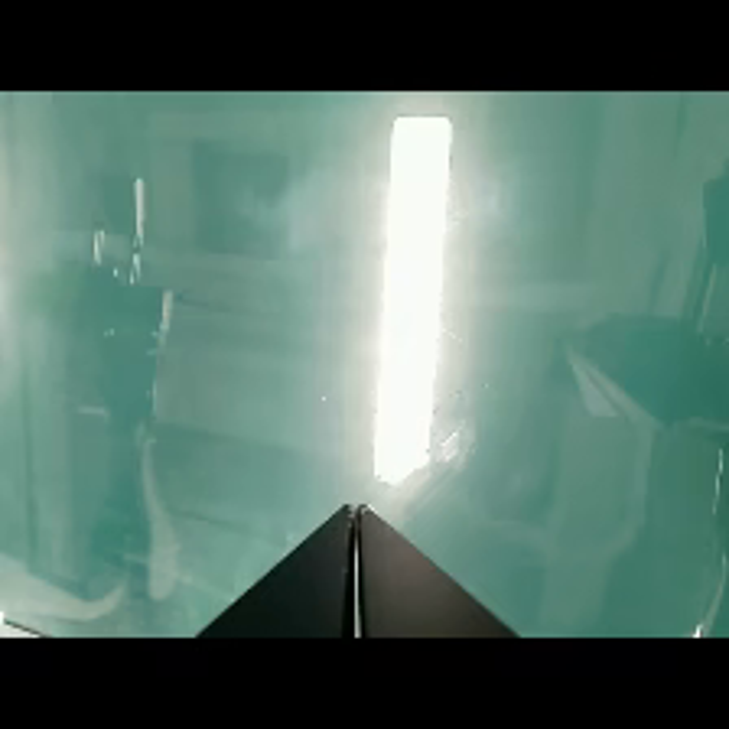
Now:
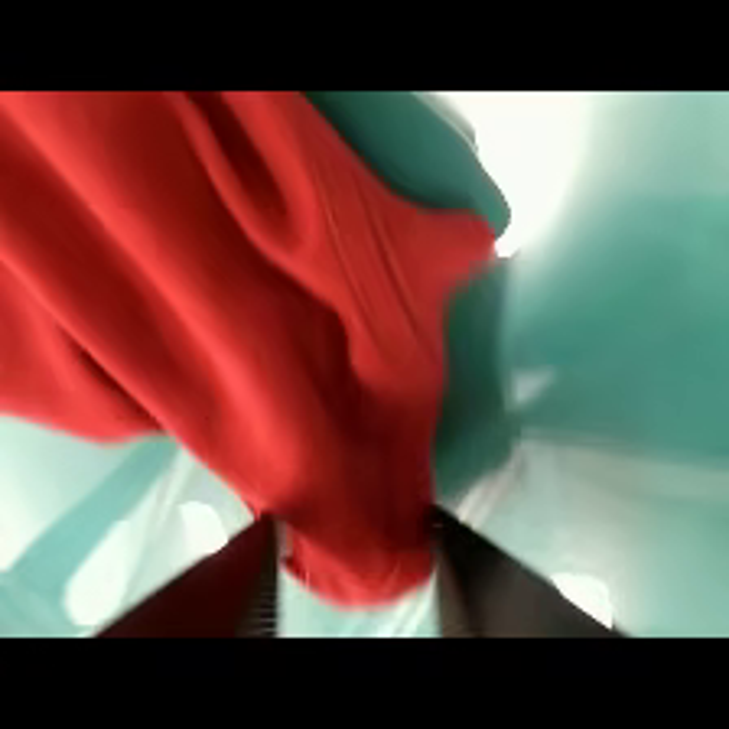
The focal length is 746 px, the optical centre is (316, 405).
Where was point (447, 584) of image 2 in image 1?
on the gripper
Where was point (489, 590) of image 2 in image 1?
on the gripper
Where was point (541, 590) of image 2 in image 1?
on the gripper
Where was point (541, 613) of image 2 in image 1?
on the gripper
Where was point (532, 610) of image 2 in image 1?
on the gripper
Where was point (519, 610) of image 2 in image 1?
on the gripper
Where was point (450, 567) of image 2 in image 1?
on the gripper
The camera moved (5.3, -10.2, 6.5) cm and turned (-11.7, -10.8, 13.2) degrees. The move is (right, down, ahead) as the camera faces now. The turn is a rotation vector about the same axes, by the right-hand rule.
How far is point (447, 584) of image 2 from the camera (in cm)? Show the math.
In image 1: it moves with the camera, so can't triangulate
Depth: about 14.4 cm
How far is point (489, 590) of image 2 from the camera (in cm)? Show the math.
In image 1: it moves with the camera, so can't triangulate
Depth: about 12.1 cm
